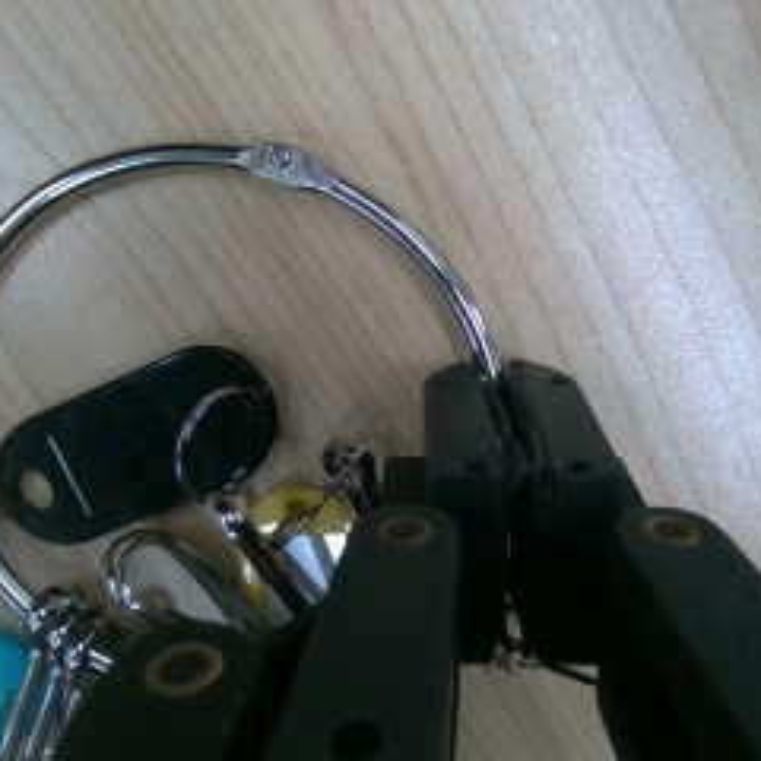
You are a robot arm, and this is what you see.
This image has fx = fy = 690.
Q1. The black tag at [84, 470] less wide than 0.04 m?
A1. Yes

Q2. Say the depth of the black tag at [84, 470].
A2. Close to 106 mm.

